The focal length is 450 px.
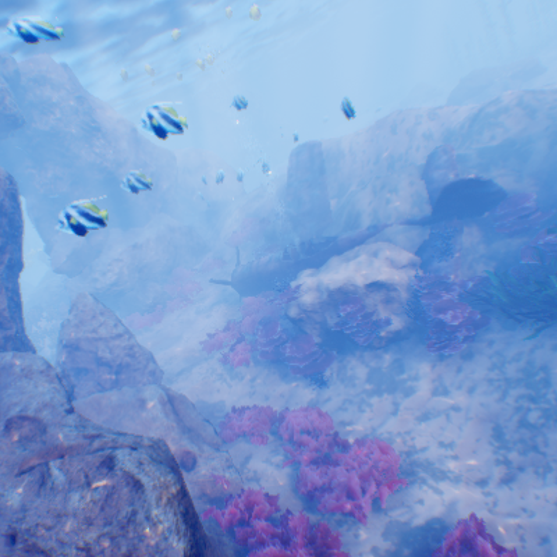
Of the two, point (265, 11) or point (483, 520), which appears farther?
point (265, 11)

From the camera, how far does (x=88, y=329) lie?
44.3 feet

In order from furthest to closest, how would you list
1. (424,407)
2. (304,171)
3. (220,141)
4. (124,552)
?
1. (220,141)
2. (304,171)
3. (424,407)
4. (124,552)

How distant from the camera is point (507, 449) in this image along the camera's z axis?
8.83 meters

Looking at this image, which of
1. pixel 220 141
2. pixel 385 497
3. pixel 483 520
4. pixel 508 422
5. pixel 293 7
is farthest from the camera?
pixel 220 141

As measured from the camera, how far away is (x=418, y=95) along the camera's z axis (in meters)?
44.9

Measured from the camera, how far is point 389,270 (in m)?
13.5

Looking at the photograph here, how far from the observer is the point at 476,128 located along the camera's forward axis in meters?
16.5

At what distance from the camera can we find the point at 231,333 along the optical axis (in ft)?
55.4

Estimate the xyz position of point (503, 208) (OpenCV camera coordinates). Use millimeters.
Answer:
(6109, -1882, 13157)

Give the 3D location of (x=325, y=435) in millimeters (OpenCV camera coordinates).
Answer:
(1039, 3685, 10365)

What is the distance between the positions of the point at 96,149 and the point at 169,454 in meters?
19.6

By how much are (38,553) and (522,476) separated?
7.79m

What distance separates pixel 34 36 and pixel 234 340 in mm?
11595

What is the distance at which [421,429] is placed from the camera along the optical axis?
33.5 ft

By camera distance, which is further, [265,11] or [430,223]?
[265,11]

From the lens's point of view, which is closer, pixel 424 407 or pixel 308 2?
pixel 424 407

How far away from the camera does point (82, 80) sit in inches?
1086

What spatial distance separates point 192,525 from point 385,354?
28.3 ft

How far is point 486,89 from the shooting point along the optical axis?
30.3 meters

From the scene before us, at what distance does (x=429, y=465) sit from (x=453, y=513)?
4.40 feet

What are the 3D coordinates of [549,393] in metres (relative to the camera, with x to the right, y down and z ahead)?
(5.30, 2.32, 9.31)

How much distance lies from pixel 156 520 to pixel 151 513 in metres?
0.10
